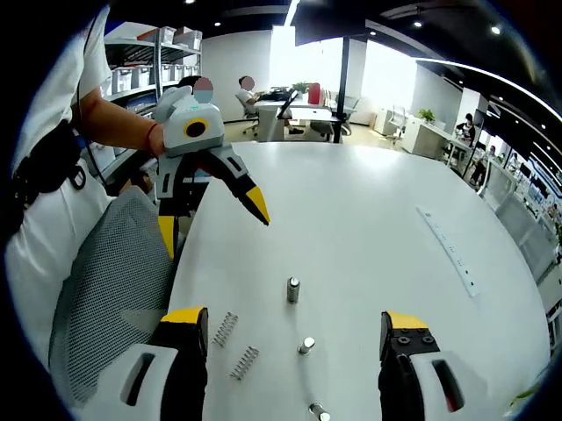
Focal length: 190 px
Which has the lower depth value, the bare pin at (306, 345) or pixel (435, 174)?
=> bare pin at (306, 345)
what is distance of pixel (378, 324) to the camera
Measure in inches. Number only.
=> 8.8
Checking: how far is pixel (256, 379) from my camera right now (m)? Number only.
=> 0.168
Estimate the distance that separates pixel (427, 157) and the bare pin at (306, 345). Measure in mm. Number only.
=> 4330
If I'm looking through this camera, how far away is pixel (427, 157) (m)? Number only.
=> 2.964
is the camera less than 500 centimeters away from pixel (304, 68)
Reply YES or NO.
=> YES
